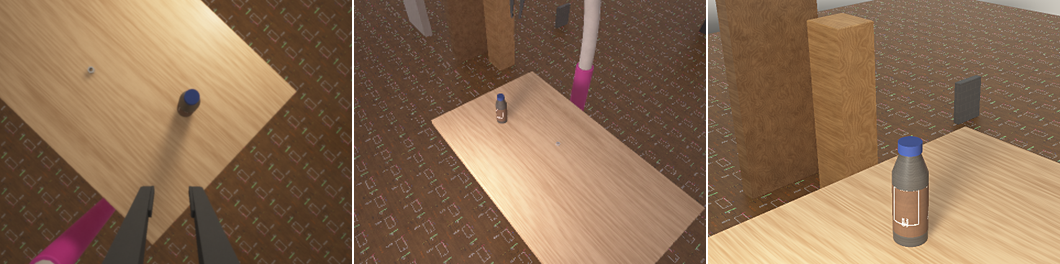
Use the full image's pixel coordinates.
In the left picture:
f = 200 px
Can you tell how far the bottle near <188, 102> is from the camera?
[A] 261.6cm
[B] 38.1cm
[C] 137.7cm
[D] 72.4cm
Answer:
B
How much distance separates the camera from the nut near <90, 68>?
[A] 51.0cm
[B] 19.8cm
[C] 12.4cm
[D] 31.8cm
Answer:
A
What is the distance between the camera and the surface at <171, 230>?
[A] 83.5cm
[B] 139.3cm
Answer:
B
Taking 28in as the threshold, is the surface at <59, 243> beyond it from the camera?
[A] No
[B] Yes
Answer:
A
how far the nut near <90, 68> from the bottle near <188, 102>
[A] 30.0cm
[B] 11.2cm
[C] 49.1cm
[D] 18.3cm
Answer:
A
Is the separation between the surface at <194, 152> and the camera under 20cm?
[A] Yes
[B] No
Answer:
B
